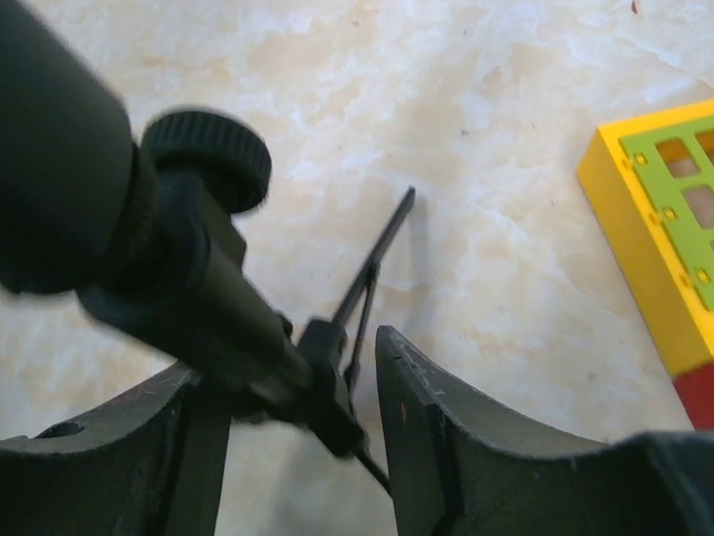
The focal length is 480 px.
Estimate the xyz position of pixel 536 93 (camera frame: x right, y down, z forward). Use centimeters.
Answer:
(9.1, -8.9, 25.3)

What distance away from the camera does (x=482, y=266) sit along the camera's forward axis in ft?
0.717

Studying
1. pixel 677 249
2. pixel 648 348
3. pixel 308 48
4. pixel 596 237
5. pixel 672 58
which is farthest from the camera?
pixel 308 48

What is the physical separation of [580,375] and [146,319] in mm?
180

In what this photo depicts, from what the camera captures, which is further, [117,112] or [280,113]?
[280,113]

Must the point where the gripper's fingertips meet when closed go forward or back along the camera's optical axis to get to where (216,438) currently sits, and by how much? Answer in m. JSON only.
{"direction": "back", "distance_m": 0.037}

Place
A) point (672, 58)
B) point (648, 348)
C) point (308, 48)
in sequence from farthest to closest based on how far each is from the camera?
point (308, 48) → point (672, 58) → point (648, 348)

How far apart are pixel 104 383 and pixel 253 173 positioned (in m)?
0.189

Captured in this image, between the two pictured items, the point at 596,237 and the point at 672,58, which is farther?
the point at 672,58

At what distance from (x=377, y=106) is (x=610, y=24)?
13.0 cm

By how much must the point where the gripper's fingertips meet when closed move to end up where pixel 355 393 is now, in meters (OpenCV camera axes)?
(0.015, 0.031, 0.055)

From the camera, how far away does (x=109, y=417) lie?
3.04 inches

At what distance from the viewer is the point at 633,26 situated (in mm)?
262

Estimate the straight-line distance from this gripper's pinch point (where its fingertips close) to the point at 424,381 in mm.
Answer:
56

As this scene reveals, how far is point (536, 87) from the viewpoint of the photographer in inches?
10.03

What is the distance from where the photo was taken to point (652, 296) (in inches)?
7.45

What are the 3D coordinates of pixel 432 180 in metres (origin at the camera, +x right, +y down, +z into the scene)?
(0.036, -0.043, 0.241)

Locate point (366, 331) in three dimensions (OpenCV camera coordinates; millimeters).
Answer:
(4, 28, 214)

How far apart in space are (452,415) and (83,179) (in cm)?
6.6

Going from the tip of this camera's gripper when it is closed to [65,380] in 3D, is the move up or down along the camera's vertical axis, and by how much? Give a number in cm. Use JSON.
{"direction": "down", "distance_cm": 3.4}

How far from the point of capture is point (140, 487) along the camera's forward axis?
0.206ft

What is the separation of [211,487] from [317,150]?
0.190 meters

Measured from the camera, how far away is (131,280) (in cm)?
5.9

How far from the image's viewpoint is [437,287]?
21.8cm

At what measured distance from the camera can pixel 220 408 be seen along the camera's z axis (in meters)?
0.116

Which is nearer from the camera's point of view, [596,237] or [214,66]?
[596,237]

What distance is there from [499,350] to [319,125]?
0.151 metres
